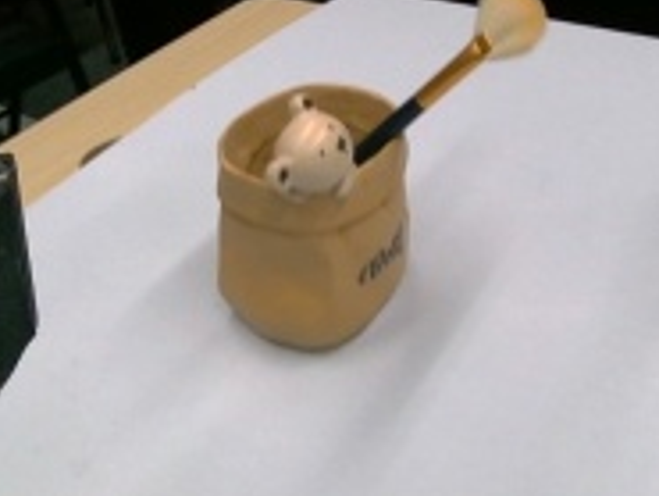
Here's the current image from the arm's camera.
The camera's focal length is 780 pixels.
1. Report the depth value at the spot at column 265, row 8. Give it in mm.
I'd say 637 mm.
2. Need depth of the spot at column 443, row 144 from the camera. Give it in mm.
424 mm, roughly.
3. Find out if the upright tan pouch is farther than 160 mm from the camera
(Y/N)
Not visible? Then just say 'not visible'.
Y
